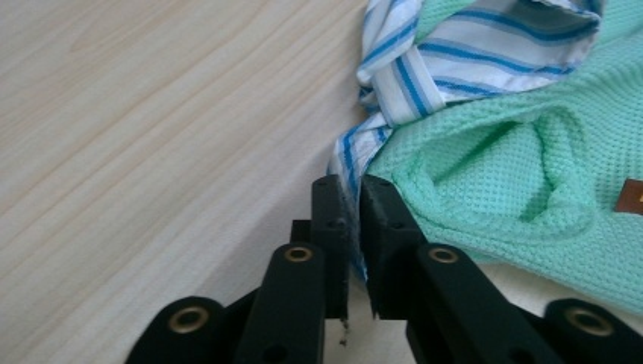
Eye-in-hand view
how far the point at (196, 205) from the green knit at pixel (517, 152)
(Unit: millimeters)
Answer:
121
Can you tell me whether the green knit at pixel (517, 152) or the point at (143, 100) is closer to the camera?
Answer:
green knit at pixel (517, 152)
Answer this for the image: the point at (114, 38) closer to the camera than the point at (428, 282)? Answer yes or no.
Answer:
No.
